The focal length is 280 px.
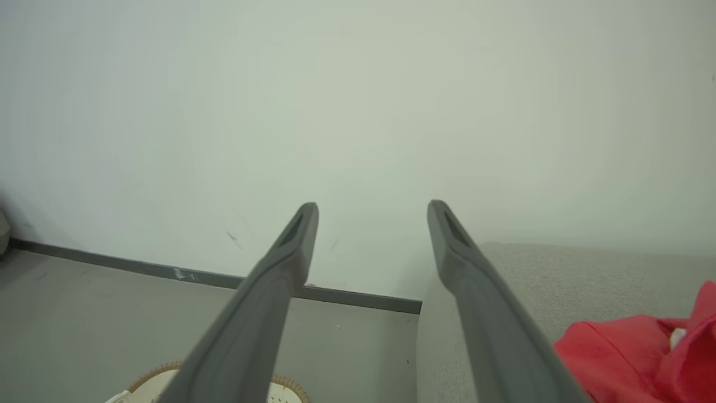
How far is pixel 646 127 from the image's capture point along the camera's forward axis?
0.389 metres

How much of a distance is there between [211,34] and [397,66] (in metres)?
0.307

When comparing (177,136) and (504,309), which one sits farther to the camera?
(177,136)

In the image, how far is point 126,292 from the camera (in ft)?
2.328

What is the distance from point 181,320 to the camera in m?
0.646

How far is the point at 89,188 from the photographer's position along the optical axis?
25.90 inches

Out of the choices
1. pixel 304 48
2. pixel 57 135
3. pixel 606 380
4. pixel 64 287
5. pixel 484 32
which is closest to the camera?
pixel 606 380

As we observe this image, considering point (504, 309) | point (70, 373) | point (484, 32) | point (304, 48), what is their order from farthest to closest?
1. point (70, 373)
2. point (304, 48)
3. point (484, 32)
4. point (504, 309)

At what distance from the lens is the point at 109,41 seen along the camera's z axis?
1.547 ft

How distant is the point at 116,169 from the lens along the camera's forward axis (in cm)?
61.3

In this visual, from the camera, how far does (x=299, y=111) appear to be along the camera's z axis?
0.476m

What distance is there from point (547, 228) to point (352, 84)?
0.433 metres

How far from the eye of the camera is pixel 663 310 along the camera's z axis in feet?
0.857

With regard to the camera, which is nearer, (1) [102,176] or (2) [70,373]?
(2) [70,373]

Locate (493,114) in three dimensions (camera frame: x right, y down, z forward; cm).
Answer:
(20.9, -13.1, 42.4)

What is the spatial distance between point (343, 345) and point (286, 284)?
604 mm

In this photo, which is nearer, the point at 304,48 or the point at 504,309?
the point at 504,309

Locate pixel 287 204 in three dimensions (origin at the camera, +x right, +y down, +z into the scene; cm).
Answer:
(-14.8, 1.1, 57.7)

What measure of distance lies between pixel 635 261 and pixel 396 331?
459mm

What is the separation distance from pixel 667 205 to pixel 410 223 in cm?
43.2

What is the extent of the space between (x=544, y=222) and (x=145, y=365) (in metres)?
0.837

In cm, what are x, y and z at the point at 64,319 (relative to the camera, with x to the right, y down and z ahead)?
(-71.4, 29.3, 62.8)

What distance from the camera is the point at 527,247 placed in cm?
39.4
